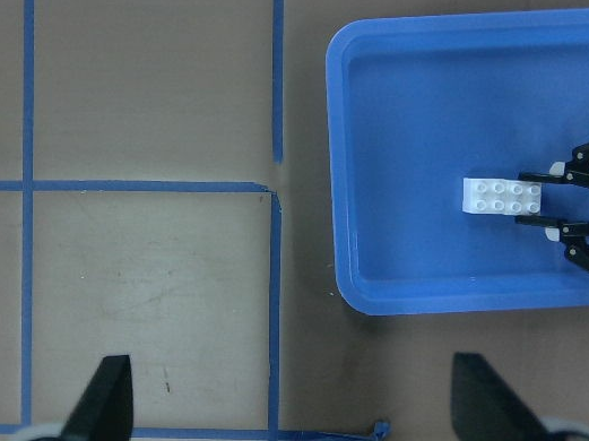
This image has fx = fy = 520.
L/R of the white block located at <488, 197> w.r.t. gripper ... Right.
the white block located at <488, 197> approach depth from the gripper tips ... 32.3 cm.
